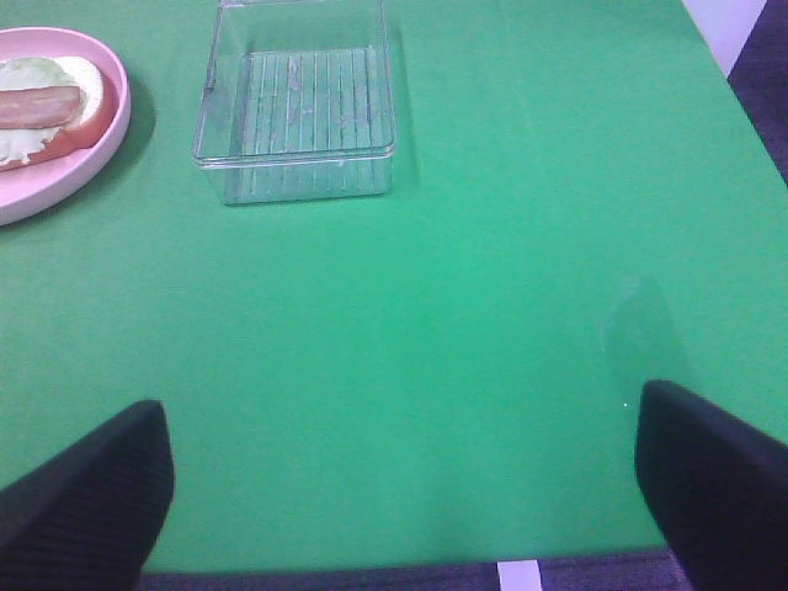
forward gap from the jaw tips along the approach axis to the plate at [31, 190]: 13.1 inches.
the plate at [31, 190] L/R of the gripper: Left.
